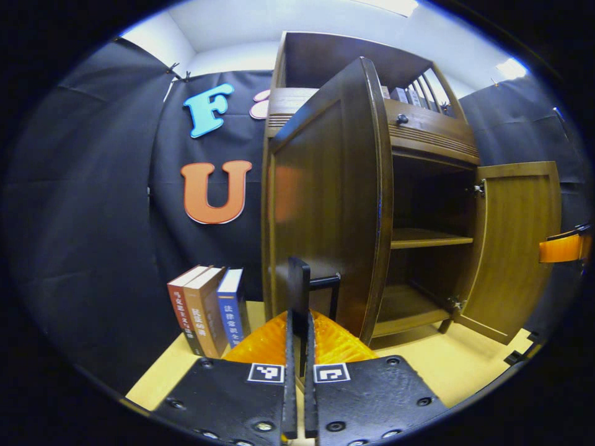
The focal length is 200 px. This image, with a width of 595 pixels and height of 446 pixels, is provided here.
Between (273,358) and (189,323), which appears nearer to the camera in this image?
(273,358)

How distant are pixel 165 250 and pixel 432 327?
1116mm

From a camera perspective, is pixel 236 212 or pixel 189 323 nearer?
pixel 189 323

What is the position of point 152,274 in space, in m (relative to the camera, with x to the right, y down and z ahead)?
(-0.615, 0.241, 0.649)

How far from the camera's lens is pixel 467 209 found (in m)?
0.39

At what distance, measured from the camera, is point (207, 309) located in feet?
1.19

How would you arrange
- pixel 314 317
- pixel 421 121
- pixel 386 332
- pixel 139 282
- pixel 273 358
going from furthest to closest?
pixel 139 282 > pixel 386 332 > pixel 421 121 > pixel 314 317 > pixel 273 358

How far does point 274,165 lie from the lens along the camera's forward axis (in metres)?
0.33

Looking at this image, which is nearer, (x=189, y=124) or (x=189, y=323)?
(x=189, y=323)

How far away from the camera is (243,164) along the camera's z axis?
769 millimetres

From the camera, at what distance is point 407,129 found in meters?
0.33

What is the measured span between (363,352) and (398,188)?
740 millimetres

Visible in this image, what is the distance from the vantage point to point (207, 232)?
779 millimetres

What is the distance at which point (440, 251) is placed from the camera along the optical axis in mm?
523

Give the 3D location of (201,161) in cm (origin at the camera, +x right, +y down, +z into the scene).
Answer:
(-41.9, -30.4, 75.0)

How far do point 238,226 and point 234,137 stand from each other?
1.447 ft

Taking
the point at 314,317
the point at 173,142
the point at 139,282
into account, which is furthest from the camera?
the point at 173,142

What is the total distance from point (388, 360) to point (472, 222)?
1.743 ft

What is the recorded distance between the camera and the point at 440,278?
50.0 centimetres

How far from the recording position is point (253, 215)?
2.612 ft

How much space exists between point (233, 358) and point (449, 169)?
593 millimetres

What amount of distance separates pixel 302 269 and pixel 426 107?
32.16 inches

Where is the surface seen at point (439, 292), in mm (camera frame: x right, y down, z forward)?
(468, 259, 496)
